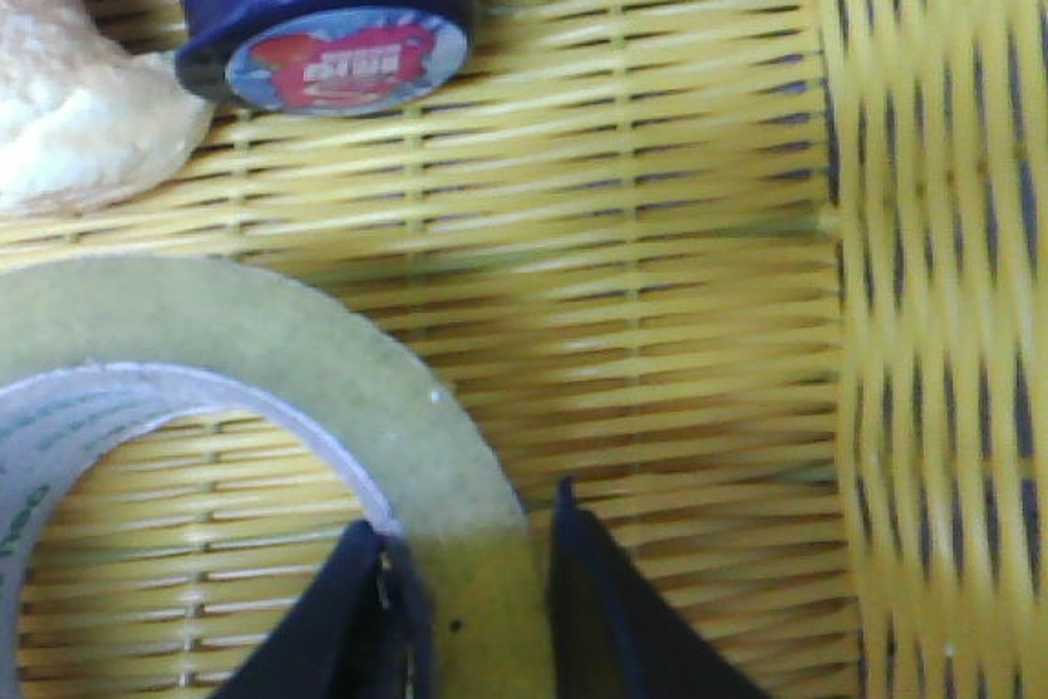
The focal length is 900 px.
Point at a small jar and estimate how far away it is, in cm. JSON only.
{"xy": [313, 17], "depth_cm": 13.5}
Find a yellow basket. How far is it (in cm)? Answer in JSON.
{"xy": [785, 379], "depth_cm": 16.0}
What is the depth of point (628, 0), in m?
0.174
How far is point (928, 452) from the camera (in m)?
0.141
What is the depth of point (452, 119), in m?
0.175
